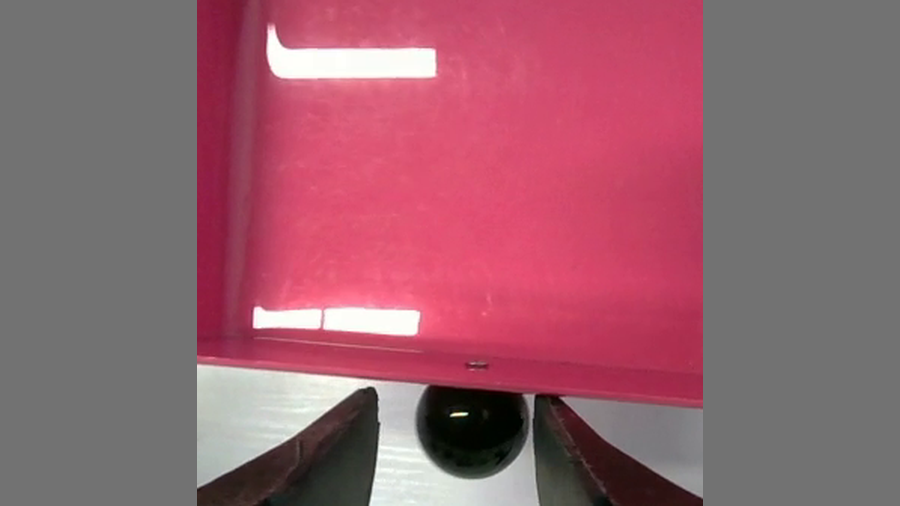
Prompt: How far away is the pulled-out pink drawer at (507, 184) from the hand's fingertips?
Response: approximately 6.5 centimetres

